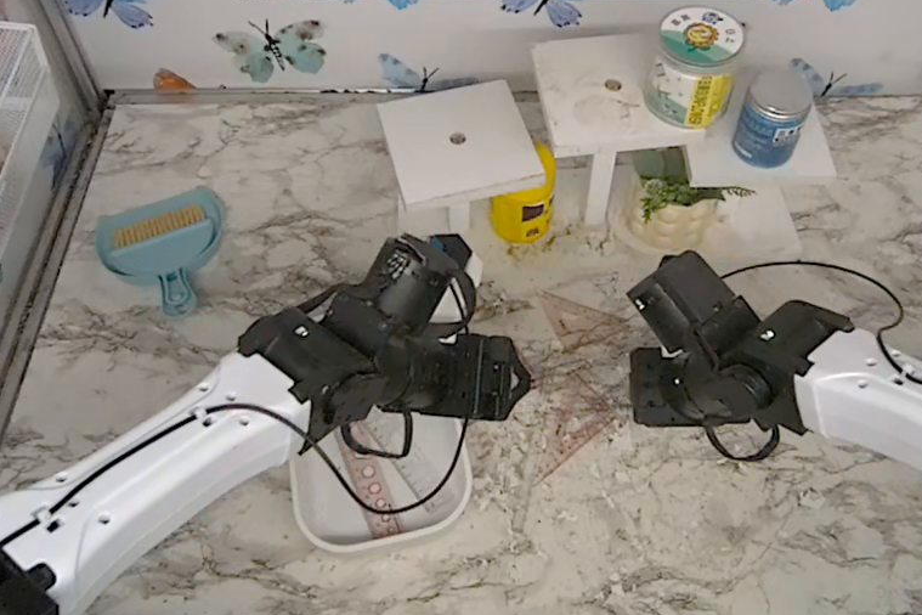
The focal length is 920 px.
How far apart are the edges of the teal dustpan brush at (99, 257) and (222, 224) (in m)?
0.143
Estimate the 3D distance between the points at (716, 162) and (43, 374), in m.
0.752
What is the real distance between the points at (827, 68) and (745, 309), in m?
0.662
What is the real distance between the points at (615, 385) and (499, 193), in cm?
24.0
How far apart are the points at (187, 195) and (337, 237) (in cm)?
20.0
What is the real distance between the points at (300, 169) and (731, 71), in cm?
56.9
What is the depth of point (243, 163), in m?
1.172
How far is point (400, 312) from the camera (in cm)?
64.7
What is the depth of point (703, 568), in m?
0.854
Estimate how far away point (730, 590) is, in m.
0.841
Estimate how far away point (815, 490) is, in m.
0.900
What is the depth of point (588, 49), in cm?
96.2
